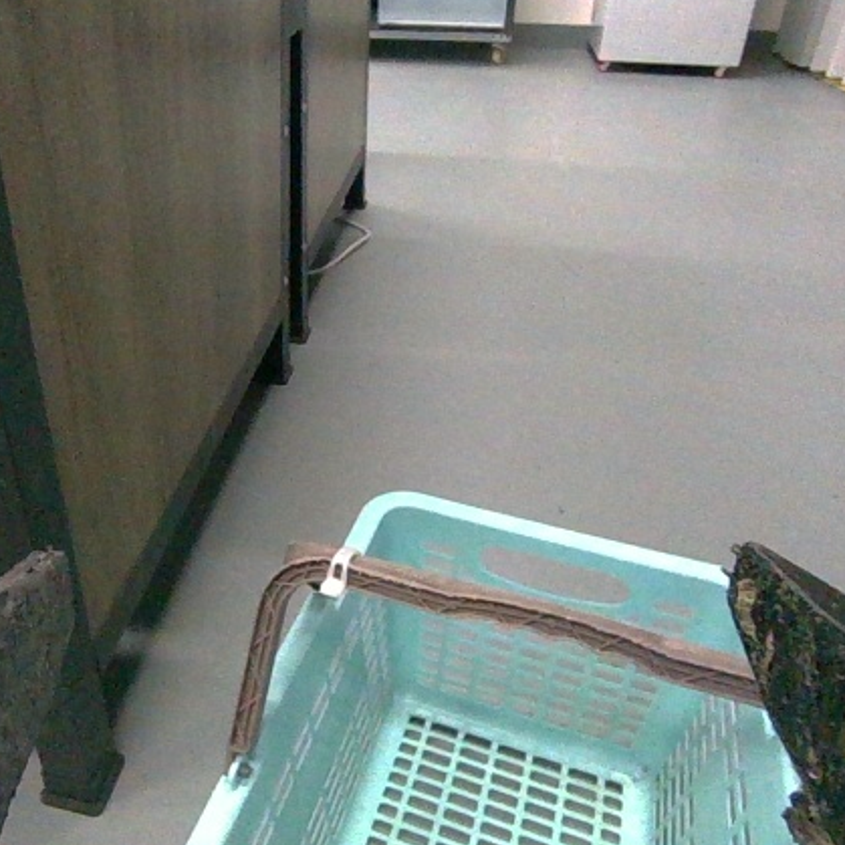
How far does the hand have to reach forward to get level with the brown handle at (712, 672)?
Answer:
15.9 centimetres
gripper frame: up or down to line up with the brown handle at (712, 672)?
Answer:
Down
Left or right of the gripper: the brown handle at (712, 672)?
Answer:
Right
